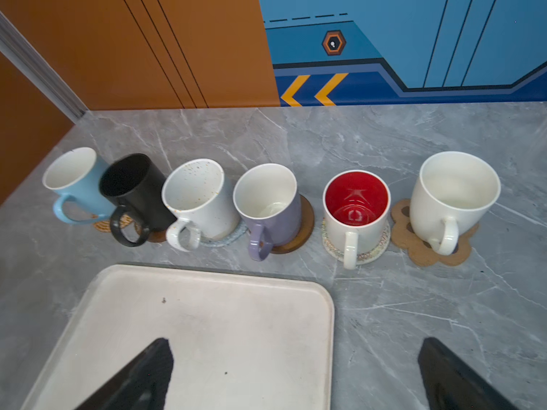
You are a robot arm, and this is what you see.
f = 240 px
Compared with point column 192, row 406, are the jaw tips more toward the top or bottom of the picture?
top
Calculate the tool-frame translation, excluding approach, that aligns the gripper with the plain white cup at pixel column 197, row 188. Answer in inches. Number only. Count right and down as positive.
-6.3, 2.4
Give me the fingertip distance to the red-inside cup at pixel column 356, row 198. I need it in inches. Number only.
11.7
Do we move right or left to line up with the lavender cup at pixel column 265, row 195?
left
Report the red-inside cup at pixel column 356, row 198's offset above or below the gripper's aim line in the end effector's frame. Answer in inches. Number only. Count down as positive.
2.5
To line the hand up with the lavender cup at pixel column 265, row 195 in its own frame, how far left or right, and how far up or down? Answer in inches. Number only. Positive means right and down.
-1.9, 2.6
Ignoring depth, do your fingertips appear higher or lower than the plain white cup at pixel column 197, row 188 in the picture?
lower
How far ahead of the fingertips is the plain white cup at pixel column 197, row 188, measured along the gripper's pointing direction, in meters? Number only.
0.310
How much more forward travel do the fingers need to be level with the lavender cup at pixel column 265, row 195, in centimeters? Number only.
29.4
